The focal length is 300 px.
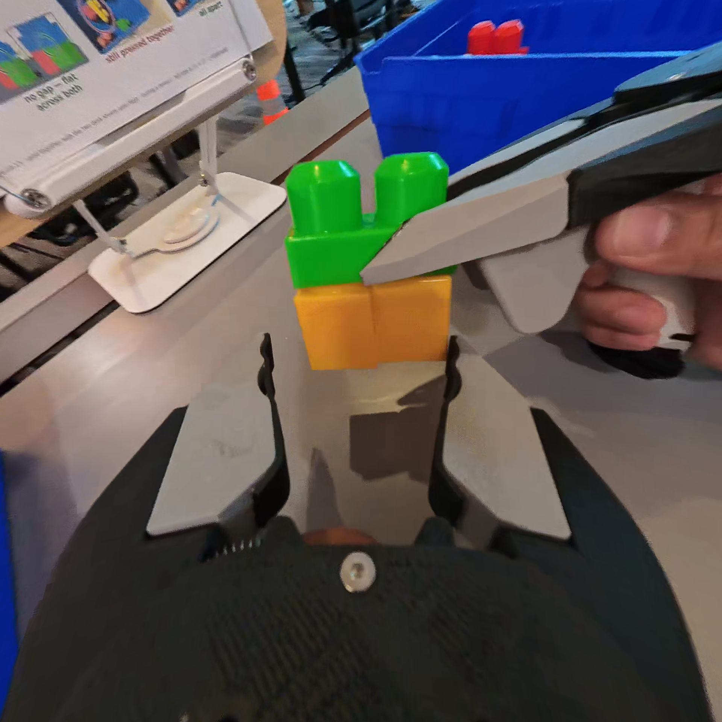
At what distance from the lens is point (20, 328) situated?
0.343 meters

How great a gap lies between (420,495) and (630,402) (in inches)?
5.09

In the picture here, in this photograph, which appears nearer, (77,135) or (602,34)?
(77,135)

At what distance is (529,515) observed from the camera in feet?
0.203

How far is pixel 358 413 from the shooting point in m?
0.203

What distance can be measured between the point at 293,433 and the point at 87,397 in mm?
202

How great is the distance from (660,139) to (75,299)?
489 millimetres

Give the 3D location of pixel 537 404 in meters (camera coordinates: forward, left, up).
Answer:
(0.182, -0.106, -0.026)

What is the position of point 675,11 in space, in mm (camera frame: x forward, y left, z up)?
(266, -276, 307)

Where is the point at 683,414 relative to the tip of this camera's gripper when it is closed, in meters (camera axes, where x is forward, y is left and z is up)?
(0.010, -0.173, -0.043)

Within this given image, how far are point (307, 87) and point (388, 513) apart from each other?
3.647 m

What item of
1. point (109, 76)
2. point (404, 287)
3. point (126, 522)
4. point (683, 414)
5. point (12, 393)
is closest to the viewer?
point (126, 522)

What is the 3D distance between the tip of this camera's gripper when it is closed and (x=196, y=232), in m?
0.308

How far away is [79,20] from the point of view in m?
0.191

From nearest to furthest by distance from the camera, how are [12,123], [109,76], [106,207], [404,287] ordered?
[404,287] → [12,123] → [109,76] → [106,207]

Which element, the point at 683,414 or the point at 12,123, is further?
the point at 12,123

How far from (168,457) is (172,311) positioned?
0.278 m

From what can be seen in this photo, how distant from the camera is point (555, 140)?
4.55 inches

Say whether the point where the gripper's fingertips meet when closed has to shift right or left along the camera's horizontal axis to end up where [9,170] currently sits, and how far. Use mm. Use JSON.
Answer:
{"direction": "left", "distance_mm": 220}

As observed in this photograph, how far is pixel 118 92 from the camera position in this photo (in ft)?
0.696

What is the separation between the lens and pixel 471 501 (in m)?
0.065

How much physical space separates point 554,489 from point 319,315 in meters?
0.092

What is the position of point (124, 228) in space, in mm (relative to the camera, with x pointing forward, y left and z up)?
(419, 328, 184)

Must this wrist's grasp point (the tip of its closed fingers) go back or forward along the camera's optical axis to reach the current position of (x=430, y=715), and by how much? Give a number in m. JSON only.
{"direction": "back", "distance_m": 0.116}

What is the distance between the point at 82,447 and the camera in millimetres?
237

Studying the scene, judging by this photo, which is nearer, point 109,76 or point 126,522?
point 126,522

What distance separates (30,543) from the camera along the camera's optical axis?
8.05 inches
